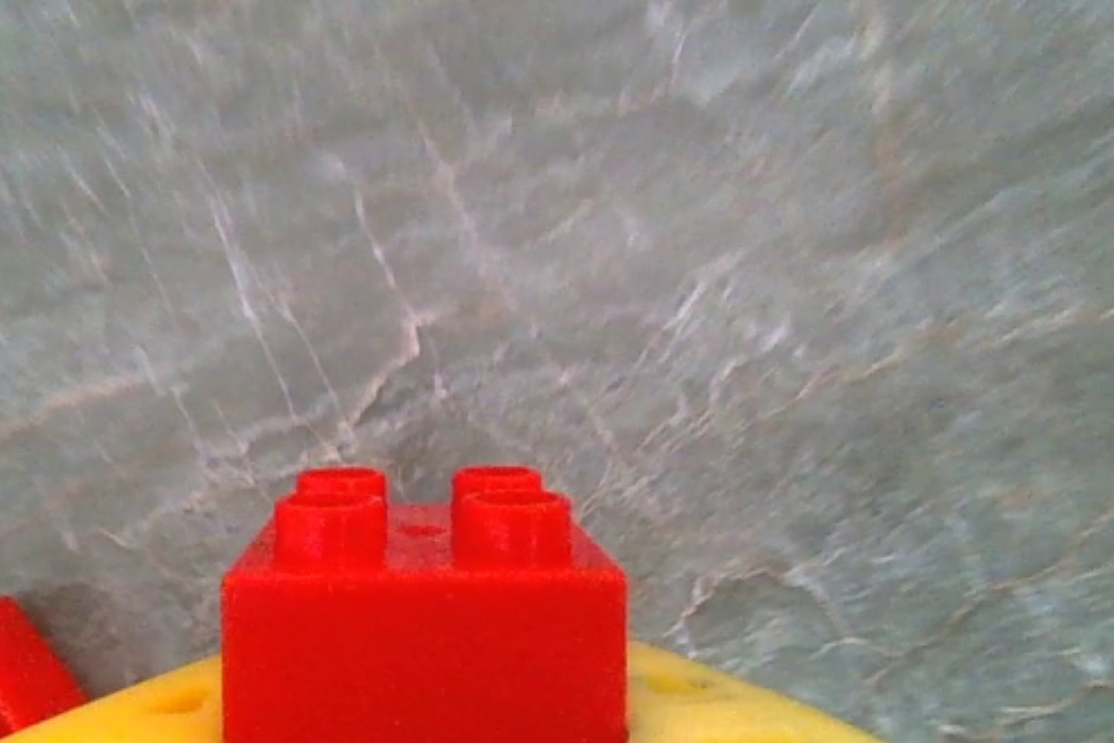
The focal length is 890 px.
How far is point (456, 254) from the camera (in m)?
0.14
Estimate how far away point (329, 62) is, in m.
0.14
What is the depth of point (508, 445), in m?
0.14
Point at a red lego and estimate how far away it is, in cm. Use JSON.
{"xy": [424, 667], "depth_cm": 6.8}
